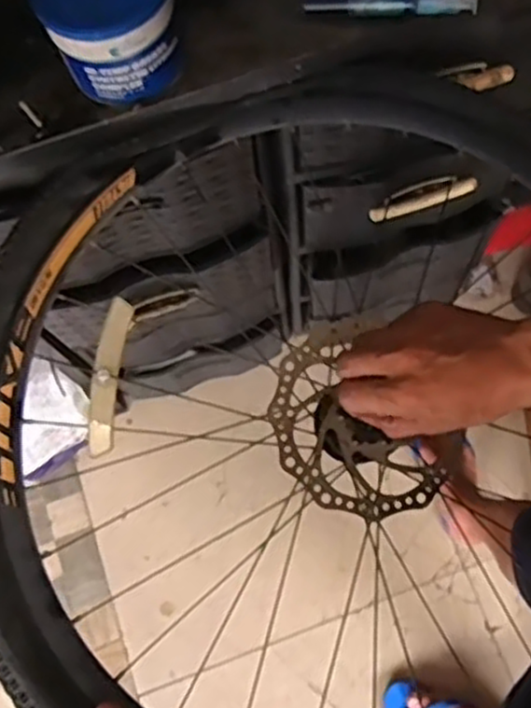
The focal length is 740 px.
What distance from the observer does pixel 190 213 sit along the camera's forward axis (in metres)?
0.771

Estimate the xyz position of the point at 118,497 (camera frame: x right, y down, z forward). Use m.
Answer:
(-0.266, 0.259, 1.371)

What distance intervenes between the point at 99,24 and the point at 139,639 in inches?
42.39

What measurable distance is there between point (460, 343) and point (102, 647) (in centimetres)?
107.7

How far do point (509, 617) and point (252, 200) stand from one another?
35.57 inches

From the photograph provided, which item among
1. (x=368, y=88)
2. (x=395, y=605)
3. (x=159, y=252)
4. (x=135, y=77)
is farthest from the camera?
(x=395, y=605)

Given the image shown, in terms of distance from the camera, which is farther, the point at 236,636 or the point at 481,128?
the point at 236,636

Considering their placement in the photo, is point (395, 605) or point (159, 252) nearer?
point (159, 252)

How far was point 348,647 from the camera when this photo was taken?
4.372 feet

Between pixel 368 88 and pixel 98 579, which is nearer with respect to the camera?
pixel 368 88

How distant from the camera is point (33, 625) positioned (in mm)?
550

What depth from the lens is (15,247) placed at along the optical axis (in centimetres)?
60.0

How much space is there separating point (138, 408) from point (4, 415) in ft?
2.809

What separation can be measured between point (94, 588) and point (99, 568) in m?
0.034

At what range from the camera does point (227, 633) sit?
1348 mm

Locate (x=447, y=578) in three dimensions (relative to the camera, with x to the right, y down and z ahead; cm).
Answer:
(32.2, 39.7, 132.5)

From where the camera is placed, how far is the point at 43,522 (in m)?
1.374

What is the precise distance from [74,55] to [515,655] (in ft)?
3.891

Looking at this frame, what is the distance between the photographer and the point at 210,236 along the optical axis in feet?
2.697

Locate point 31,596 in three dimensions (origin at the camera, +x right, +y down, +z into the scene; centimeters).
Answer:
(-17.0, 17.6, 55.8)

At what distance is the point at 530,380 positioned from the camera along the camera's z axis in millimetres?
476

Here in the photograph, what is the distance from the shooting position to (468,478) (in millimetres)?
1307

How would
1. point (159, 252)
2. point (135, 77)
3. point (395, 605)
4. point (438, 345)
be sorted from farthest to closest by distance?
point (395, 605), point (159, 252), point (135, 77), point (438, 345)
